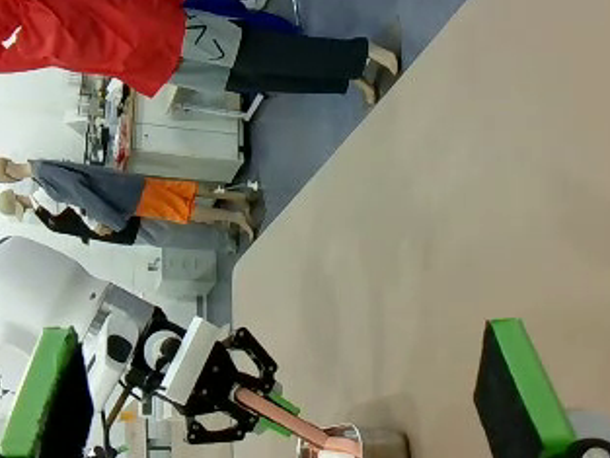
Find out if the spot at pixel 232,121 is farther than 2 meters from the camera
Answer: Yes
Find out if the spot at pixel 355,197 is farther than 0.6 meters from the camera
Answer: Yes
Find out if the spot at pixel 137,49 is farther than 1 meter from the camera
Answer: Yes
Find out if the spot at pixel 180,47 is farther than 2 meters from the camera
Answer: Yes
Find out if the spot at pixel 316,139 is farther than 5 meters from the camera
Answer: No
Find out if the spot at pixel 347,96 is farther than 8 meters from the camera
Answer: No
